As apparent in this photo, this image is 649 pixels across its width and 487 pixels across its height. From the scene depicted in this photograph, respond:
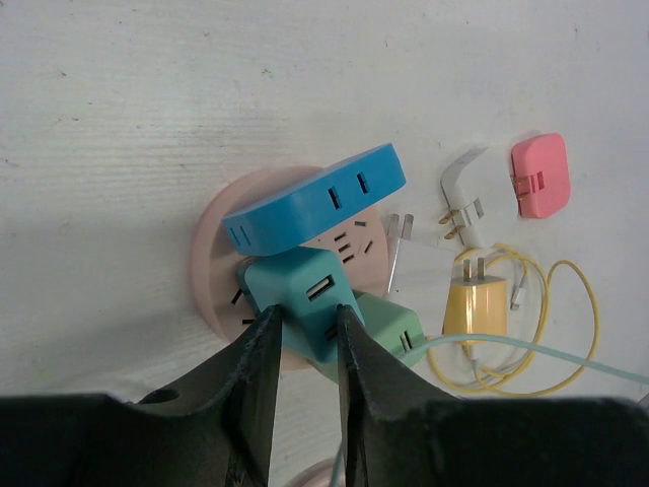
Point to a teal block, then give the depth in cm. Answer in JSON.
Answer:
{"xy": [299, 284], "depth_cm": 13.6}

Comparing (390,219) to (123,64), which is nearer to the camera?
(123,64)

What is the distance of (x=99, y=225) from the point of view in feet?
0.543

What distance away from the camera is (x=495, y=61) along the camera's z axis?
11.58 inches

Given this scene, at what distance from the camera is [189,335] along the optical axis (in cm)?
19.0

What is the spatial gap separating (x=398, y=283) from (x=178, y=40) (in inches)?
6.39

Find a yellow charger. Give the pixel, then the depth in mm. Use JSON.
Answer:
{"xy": [475, 304], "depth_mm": 264}

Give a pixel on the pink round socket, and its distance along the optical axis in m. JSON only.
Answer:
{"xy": [209, 275], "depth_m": 0.174}

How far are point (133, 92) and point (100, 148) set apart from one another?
0.091 feet

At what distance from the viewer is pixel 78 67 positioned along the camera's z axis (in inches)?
6.17

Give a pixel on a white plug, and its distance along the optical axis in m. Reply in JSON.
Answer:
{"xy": [461, 193], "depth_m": 0.268}

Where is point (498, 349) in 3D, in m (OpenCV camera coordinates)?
(0.139, 0.086, 0.328)

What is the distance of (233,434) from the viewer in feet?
0.226

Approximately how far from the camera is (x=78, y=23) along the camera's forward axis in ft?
0.510

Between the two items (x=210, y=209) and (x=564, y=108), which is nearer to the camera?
(x=210, y=209)

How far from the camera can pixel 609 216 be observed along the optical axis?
1.367ft

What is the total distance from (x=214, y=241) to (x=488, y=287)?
18.5cm

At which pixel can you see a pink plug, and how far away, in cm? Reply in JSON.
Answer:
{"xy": [539, 175], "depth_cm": 31.6}

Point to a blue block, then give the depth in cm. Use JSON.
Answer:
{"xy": [314, 198], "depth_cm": 12.3}

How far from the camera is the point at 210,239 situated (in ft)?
0.580

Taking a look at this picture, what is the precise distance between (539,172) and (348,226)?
0.666ft

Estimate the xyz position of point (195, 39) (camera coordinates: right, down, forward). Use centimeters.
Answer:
(-6.2, -9.5, 17.9)

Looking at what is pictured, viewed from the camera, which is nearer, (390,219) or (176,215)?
(176,215)
